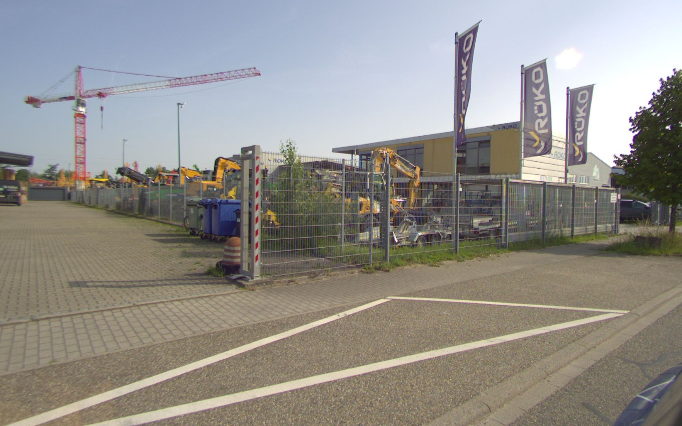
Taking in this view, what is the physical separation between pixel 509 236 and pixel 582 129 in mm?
6879

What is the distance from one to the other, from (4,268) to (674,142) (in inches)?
720

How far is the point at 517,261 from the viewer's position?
9.23 m

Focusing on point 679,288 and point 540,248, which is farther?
point 540,248

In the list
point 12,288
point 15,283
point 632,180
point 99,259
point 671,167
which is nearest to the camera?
point 12,288

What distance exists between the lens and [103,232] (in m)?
14.8

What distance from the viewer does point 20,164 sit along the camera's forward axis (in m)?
58.3

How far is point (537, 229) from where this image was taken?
12571mm

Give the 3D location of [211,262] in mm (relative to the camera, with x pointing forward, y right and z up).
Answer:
(8228, -2770, -1015)

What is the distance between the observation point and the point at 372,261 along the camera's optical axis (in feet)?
25.8

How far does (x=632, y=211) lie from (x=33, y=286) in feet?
108

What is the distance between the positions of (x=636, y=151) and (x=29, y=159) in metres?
67.8

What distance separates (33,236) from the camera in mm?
12301

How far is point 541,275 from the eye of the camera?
759 cm

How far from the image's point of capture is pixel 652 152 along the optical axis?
12.5 metres

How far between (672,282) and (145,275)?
9.89m

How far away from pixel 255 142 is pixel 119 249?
20.3 ft

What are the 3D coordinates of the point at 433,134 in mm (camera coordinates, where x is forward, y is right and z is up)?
(38861, 9366, 7722)

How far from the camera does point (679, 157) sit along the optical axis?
466 inches

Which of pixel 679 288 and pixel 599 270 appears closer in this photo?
pixel 679 288

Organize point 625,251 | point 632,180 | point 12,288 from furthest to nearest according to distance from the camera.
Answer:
point 632,180 > point 625,251 > point 12,288

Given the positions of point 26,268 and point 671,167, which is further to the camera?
point 671,167

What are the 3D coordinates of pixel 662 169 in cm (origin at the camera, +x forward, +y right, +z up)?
(1238, 1041, 135)
